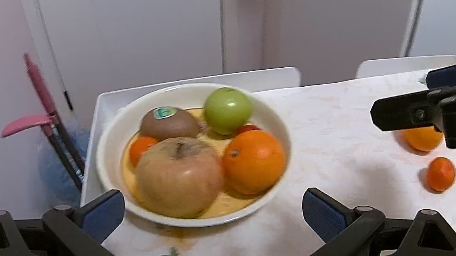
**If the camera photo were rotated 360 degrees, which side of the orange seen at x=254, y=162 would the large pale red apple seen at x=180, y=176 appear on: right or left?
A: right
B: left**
B

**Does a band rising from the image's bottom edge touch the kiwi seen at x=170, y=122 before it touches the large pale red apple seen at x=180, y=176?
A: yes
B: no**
B

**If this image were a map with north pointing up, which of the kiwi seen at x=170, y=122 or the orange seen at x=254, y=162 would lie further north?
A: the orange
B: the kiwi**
B

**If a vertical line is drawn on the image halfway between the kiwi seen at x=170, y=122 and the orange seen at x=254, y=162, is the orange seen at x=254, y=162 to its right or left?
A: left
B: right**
B

